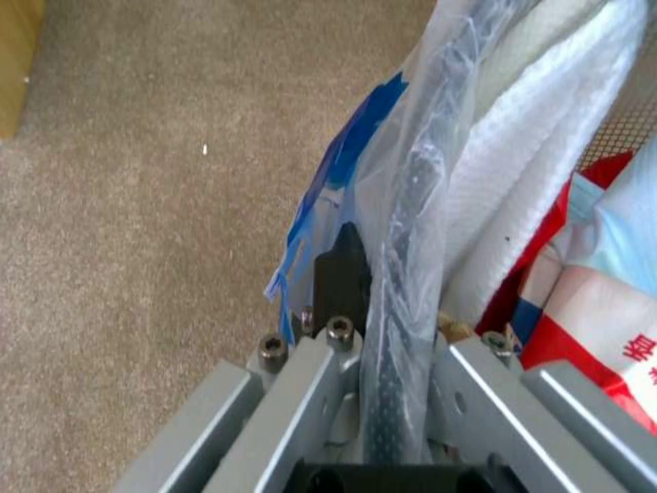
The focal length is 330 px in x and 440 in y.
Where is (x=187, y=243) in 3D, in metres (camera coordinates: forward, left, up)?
(0.399, 0.167, 0.006)

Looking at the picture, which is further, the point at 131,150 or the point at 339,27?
the point at 339,27

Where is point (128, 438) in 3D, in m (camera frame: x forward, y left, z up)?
(0.331, 0.199, -0.141)

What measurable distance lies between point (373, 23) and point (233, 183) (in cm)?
33.3

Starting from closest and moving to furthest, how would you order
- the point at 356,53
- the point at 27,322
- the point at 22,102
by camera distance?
1. the point at 27,322
2. the point at 22,102
3. the point at 356,53

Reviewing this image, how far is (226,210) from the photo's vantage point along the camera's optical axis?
42.1 cm

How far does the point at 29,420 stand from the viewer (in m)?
0.32

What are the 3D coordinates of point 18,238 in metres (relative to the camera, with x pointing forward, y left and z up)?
(0.362, 0.338, 0.010)

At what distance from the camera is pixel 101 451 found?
32.4 centimetres

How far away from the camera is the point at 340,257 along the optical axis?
0.411 ft

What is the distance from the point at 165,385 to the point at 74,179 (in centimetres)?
21.8

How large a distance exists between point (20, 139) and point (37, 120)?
0.02 metres

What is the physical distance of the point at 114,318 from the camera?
14.14 inches

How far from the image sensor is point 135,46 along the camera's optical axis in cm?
46.3

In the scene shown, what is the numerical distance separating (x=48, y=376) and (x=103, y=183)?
0.17m

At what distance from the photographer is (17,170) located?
38.2cm

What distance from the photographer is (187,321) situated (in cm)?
37.4

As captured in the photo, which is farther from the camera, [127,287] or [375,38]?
[375,38]

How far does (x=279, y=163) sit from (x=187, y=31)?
0.21 m

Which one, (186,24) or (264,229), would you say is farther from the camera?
(186,24)

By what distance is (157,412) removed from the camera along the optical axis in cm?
34.3

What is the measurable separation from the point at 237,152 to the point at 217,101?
6.7cm

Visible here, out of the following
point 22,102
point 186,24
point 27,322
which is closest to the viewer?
point 27,322
